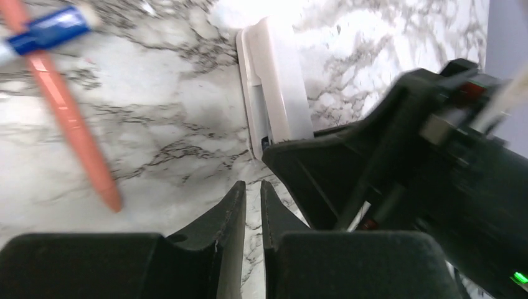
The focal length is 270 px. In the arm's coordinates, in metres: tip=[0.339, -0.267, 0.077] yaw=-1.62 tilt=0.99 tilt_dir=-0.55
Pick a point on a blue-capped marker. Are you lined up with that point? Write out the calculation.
Blue-capped marker: at (74, 21)
Going straight down, the gripper lands at: (205, 174)
Gap right in the picture ≈ -0.079 m
Gap up in the picture ≈ 0.083 m
Picture right, in the arm's axes = (cos(yaw), sin(yaw)) = (cos(-1.62), sin(-1.62)) = (-0.049, -0.999)
Picture up, in the arm's axes = (-sin(yaw), cos(yaw)) = (0.999, -0.049)
Move = gap right * picture right + gap up * picture up = -0.079 * (-0.049, -0.999) + 0.083 * (0.999, -0.049) = (0.087, 0.075) m
Goal = tip + move = (0.339, -0.267) + (0.087, 0.075) = (0.426, -0.192) m
Length of the move = sqrt(0.087^2 + 0.075^2) = 0.115 m
Lined up (within 0.02 m)? 0.115 >= 0.02, so no
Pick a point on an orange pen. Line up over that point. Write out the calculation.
Orange pen: at (51, 84)
Going straight down, the gripper lands at: (205, 174)
Gap right in the picture ≈ -0.089 m
Gap up in the picture ≈ 0.055 m
Picture right, in the arm's axes = (cos(yaw), sin(yaw)) = (cos(-1.62), sin(-1.62)) = (-0.049, -0.999)
Picture up, in the arm's axes = (-sin(yaw), cos(yaw)) = (0.999, -0.049)
Move = gap right * picture right + gap up * picture up = -0.089 * (-0.049, -0.999) + 0.055 * (0.999, -0.049) = (0.059, 0.086) m
Goal = tip + move = (0.339, -0.267) + (0.059, 0.086) = (0.398, -0.181) m
Length of the move = sqrt(0.059^2 + 0.086^2) = 0.104 m
Already lined up (within 0.02 m)? 0.104 >= 0.02, so no
